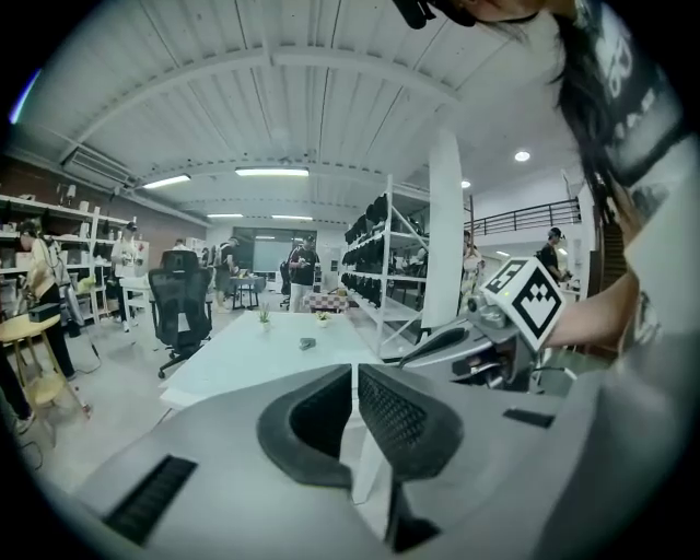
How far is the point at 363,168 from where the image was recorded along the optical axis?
273.7cm

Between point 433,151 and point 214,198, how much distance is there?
5.600 metres

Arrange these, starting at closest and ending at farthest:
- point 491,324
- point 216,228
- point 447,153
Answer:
point 491,324, point 447,153, point 216,228

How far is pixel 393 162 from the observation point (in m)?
2.436

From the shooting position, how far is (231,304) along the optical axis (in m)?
3.532

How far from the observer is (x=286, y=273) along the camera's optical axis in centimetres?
393.0

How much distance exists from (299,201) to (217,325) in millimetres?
3854

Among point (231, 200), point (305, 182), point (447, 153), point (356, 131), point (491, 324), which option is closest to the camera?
point (491, 324)

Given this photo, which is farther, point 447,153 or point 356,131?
point 356,131

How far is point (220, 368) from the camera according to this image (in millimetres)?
381

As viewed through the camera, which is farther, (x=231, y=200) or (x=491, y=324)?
(x=231, y=200)

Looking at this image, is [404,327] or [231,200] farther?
[231,200]

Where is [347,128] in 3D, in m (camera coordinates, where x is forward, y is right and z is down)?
(1.750, -0.058, -2.083)

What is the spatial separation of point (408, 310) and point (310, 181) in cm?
337.3

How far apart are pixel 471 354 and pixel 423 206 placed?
1.974 meters

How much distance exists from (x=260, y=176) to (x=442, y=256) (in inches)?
151.76

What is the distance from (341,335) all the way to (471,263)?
4.956 feet

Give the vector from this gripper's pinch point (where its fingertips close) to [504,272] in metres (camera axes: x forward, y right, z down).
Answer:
(0.045, 0.176, -0.064)

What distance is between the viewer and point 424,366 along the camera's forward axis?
0.165m

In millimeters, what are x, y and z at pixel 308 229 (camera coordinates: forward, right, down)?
(5210, -1407, -1754)

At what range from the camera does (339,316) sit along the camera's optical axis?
1041mm

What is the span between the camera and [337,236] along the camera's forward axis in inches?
213.74

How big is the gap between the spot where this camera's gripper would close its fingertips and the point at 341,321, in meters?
0.875

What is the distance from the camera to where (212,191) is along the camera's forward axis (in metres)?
3.329

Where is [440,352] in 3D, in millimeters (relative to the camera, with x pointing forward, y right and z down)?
(168, 102, 82)

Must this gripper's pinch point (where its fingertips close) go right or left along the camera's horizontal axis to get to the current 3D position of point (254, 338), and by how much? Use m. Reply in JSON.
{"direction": "left", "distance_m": 0.415}

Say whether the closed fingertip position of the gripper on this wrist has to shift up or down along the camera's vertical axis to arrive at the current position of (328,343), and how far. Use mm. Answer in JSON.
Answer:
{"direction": "down", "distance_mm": 201}
